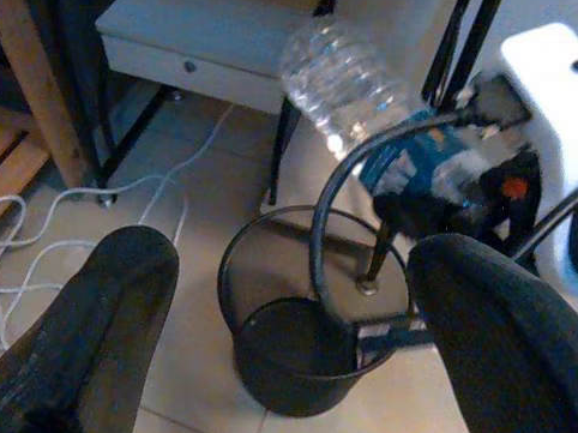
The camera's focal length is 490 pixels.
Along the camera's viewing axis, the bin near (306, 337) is 832 mm out.
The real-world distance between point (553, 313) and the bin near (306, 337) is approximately 786 mm.
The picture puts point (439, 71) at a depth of 723 mm.
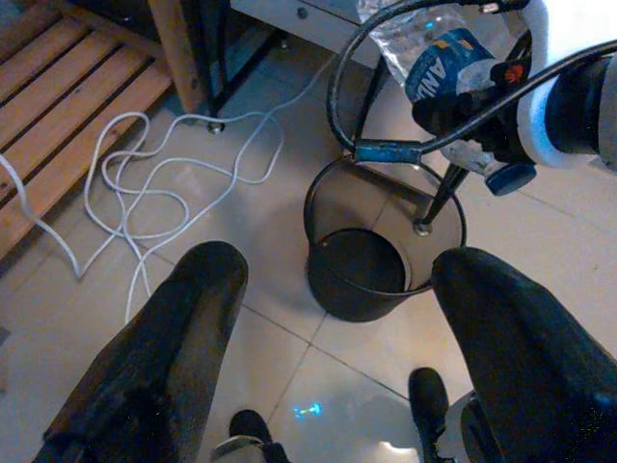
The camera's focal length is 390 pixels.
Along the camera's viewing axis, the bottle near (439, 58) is 281 mm out.
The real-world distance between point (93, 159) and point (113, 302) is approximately 280 mm.
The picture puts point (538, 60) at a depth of 189 mm.
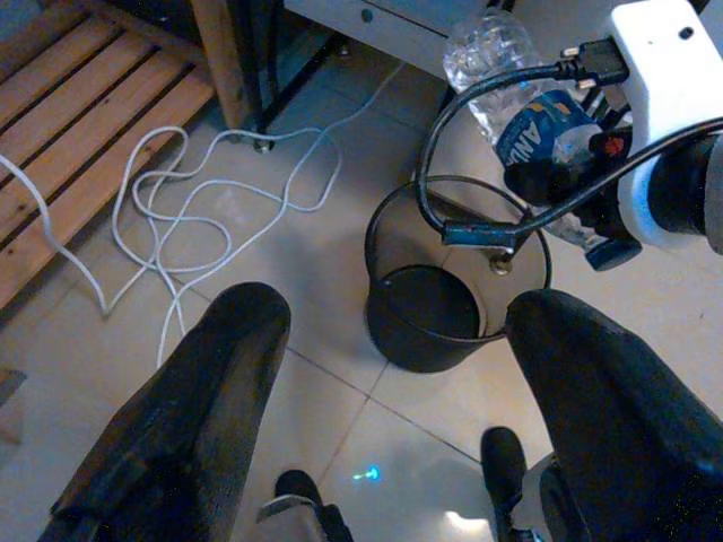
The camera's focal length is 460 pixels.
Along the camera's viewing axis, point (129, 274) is 823 mm out.
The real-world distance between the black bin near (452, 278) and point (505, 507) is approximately 376 mm.
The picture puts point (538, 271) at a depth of 629 mm.
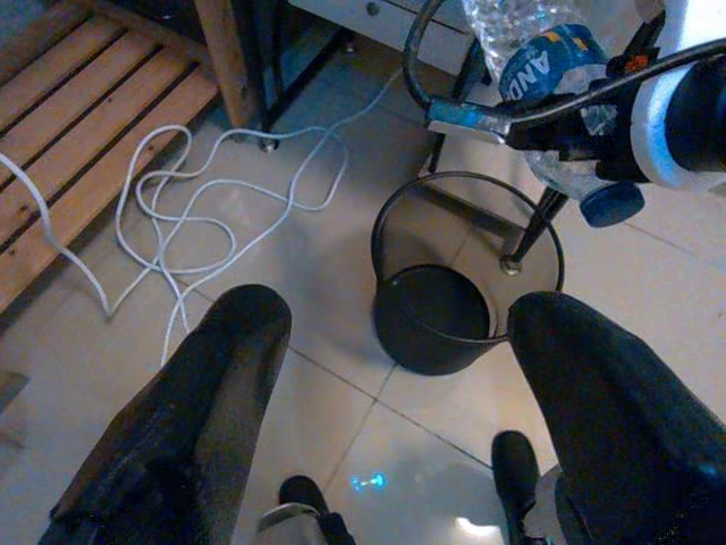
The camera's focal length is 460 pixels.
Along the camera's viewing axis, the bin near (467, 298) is 807 mm out.
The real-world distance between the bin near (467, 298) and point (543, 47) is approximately 576 mm.
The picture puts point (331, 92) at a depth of 986 mm.
